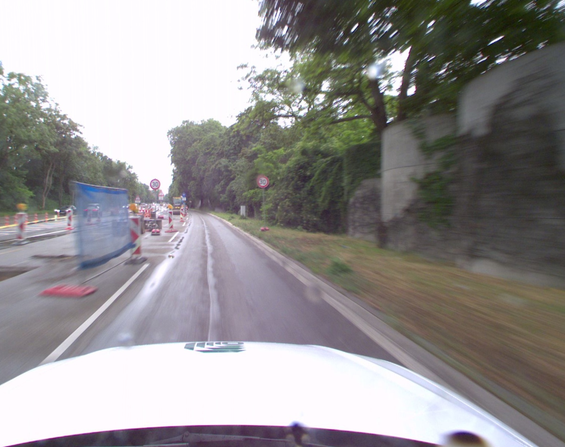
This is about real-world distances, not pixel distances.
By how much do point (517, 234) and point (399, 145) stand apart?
223 inches

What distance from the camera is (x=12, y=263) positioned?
27.8ft

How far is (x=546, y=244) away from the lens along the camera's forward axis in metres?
7.52

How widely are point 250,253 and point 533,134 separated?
7270mm

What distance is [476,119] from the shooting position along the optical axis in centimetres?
882

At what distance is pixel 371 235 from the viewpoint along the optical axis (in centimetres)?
1701

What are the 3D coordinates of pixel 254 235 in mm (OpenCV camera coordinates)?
(-1450, 521, 16707)

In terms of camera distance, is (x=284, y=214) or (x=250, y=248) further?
(x=284, y=214)

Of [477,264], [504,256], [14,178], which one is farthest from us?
[14,178]

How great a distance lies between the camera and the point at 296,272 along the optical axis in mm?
8120

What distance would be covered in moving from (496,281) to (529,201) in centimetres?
160

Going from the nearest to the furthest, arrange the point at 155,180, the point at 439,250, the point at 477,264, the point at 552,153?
the point at 552,153, the point at 477,264, the point at 439,250, the point at 155,180

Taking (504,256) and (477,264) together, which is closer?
(504,256)

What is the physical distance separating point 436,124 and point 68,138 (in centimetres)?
5330

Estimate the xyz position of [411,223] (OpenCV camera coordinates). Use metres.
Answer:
(3.82, -0.04, 12.55)

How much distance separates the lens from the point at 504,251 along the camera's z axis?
816cm

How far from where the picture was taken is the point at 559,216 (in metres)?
7.36

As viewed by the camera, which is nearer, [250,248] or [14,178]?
[250,248]

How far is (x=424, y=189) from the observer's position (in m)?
12.1

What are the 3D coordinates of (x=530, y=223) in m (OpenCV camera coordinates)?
(4.34, -0.04, 7.73)

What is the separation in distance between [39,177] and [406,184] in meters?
57.6

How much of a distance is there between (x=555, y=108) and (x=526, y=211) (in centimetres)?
183

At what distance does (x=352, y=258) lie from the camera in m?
9.07
